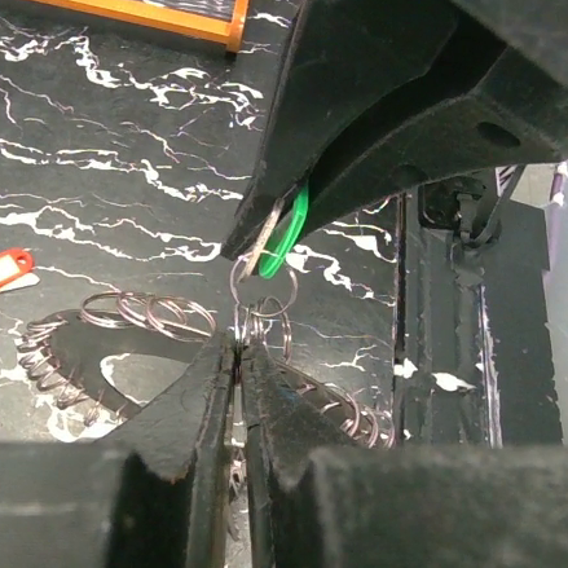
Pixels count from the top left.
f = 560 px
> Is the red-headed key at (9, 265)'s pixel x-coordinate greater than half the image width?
no
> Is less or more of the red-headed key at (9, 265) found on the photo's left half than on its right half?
more
